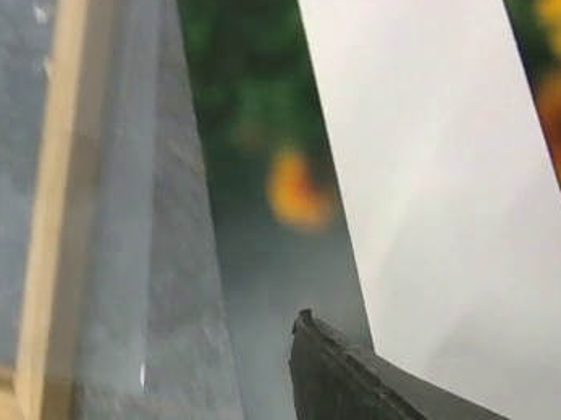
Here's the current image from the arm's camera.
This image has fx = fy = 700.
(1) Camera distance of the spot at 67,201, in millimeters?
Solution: 238
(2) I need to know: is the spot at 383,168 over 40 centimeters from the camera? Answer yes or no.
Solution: no
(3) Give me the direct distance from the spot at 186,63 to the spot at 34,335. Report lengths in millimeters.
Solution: 108
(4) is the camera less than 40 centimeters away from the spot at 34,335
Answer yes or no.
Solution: yes
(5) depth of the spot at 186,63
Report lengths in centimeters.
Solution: 23.7
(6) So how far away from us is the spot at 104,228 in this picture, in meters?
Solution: 0.244
